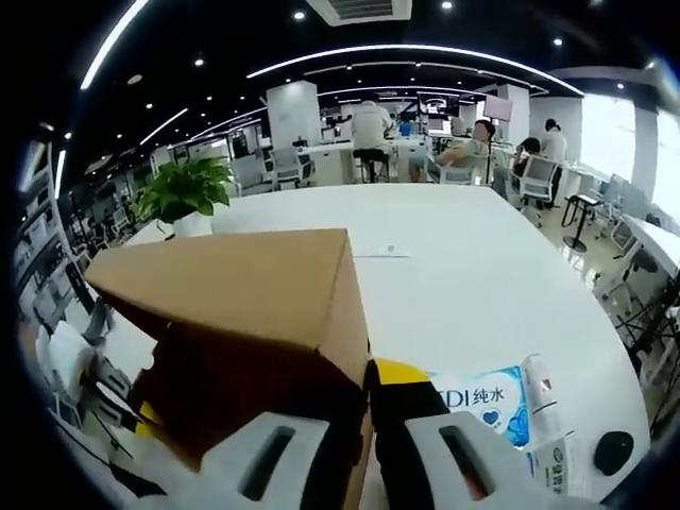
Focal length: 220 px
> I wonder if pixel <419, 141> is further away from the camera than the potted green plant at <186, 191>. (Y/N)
Y
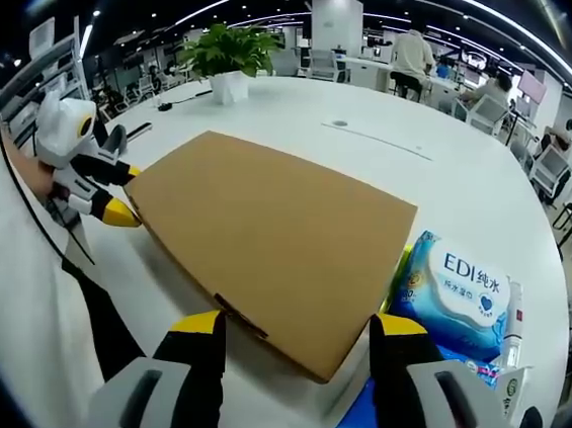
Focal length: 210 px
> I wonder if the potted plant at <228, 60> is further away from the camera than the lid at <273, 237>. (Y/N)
Y
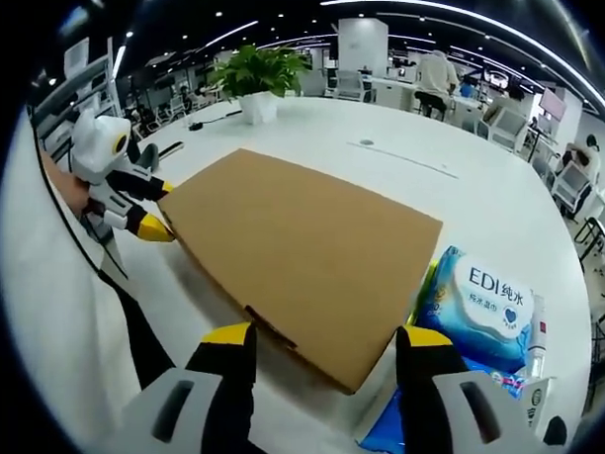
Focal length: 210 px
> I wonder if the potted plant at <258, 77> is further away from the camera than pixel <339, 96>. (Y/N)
N
